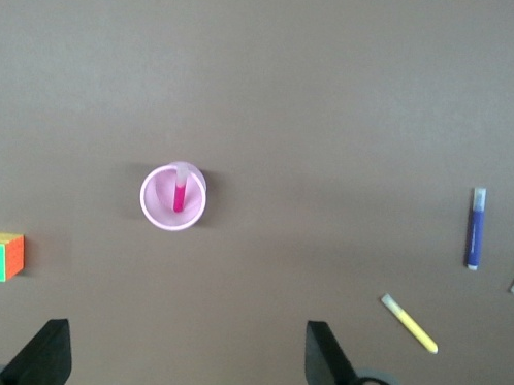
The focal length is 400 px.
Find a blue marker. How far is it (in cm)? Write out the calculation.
Pixel: (480, 191)
Edge pixels: (472, 270), (480, 187)
Span in pixels = √((480 - 472)² + (270 - 187)²) = 83 px
Physical span ≈ 13.4 cm
Depth = focal length · physical span / span in pixels = 400 · 13.4 / 83 = 64.6 cm
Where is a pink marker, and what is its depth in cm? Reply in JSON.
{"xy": [182, 169], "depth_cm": 55.7}
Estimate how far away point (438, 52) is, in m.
0.601
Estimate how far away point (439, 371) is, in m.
0.685
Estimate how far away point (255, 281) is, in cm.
66.9
